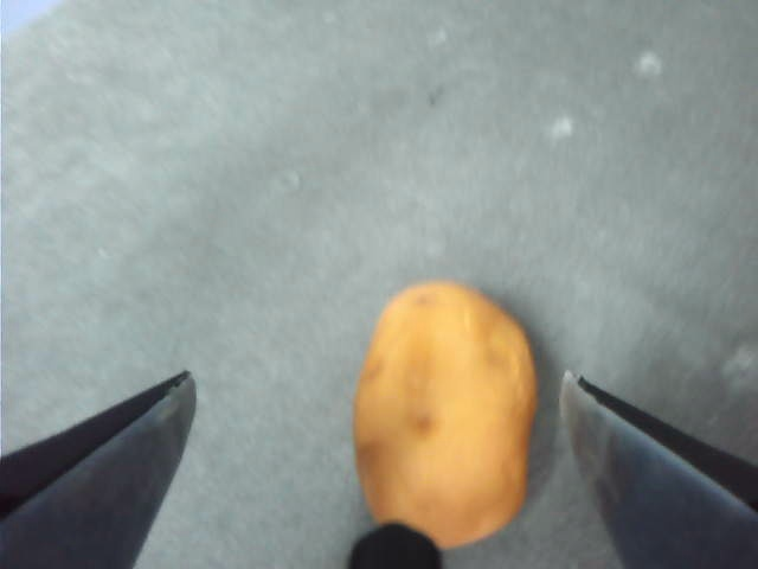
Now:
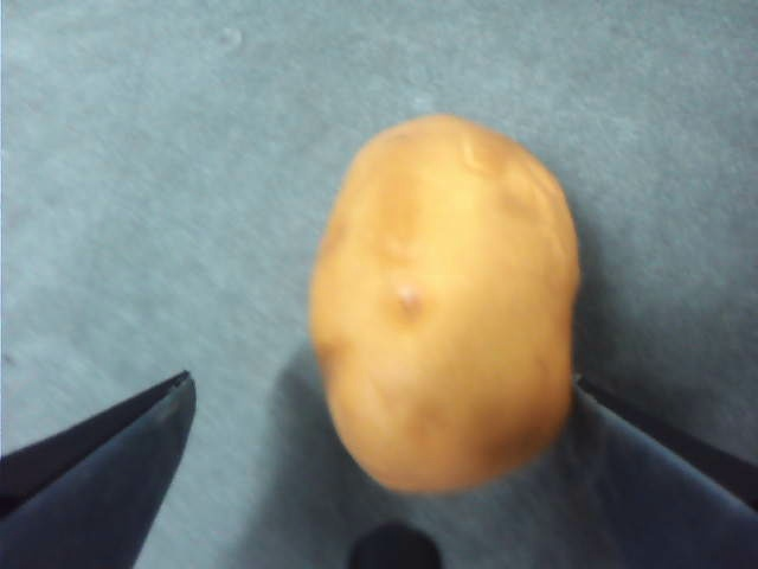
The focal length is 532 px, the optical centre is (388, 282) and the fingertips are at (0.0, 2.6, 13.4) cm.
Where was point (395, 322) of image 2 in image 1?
[414, 433]
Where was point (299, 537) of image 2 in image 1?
out of view
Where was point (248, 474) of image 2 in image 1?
[287, 528]
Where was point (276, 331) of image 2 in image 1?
[315, 417]
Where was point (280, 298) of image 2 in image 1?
[319, 391]
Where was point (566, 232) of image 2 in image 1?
[528, 378]
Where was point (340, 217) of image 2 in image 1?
[379, 356]
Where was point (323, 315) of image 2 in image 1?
[366, 423]
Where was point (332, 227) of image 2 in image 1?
[372, 360]
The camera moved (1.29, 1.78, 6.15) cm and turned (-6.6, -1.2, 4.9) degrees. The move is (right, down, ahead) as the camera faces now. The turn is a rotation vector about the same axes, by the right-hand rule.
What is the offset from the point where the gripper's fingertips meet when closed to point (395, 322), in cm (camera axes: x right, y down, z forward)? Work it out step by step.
Same point in image 1: (414, 433)
Lens distortion: small
Corrected for the turn = (414, 433) rotated by (6.6, 1.2, -4.9) degrees = (434, 366)
Parallax in y = 366 - 322 = 44 px
Pixels from centre = 366 - 282 = 84 px
Depth = (focal length * move down - pixels from centre * move ahead) / parallax = (532 * 1.78 - 84 * 6.15) / 44 = (946.96 - 516.6) / 44 = 430.36 / 44 = 9.8 cm
Right of the camera = (x - centre x) * depth / focal length = (395 - 388) * 9.8 / 532 = 0.1 cm
Down from the camera = (y - centre y) * depth / focal length = (322 - 282) * 9.8 / 532 = 0.7 cm
From the fingertips = (right, down, depth) - fingertips = (0.1, 0.7, 9.8) - (0.0, 2.6, 13.4) = (0.1, -1.9, -3.6) cm
Would the fingertips close on that exact spot? no
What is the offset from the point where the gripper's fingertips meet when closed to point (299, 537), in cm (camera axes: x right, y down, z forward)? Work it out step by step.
Same point in image 1: out of view, so can't triangulate
Estimated depth ~ 13.9 cm
Right of the camera = (x - centre x) * depth / focal length = (299 - 388) * 13.9 / 532 = -2.3 cm
Down from the camera = (y - centre y) * depth / focal length = (537 - 282) * 13.9 / 532 = 6.7 cm
From the fingertips = (right, down, depth) - fingertips = (-2.3, 6.7, 13.9) - (0.0, 2.6, 13.4) = (-2.3, 4.1, 0.5) cm
Would the fingertips close on that exact spot? no
